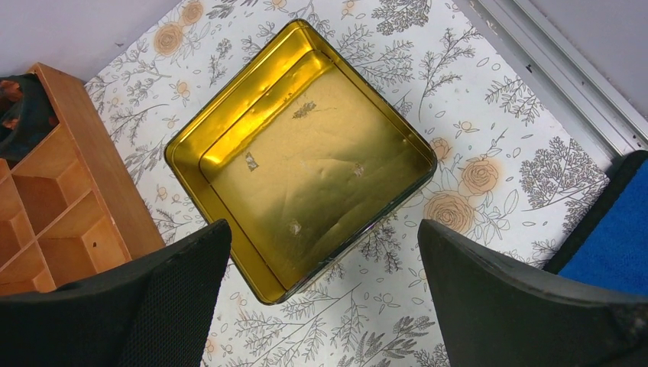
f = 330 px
(1) What's the camera depth reading for the surface at (315,100)?
(A) 310 mm (B) 530 mm
Solution: (A) 310 mm
(2) how far between the surface at (558,344) and the surface at (449,28)
(A) 135 mm (B) 93 mm (C) 198 mm (D) 289 mm
Solution: (D) 289 mm
(3) I want to know how far the surface at (585,276) is from the camera.
(A) 150 mm (B) 234 mm
Solution: (B) 234 mm
(4) What depth does the camera see the surface at (215,55) at?
(A) 635 mm (B) 2069 mm (C) 1146 mm (D) 352 mm
Solution: (D) 352 mm
(5) Find the distance between the surface at (558,344) and the camera.
(A) 61 mm (B) 32 mm
Solution: (A) 61 mm
(6) Tell me the distance between the camera and the surface at (112,185).
(A) 234 mm (B) 331 mm
Solution: (B) 331 mm
(7) How far is the surface at (574,314) from where the picture was taken?
(A) 56 mm (B) 30 mm (C) 107 mm
Solution: (A) 56 mm
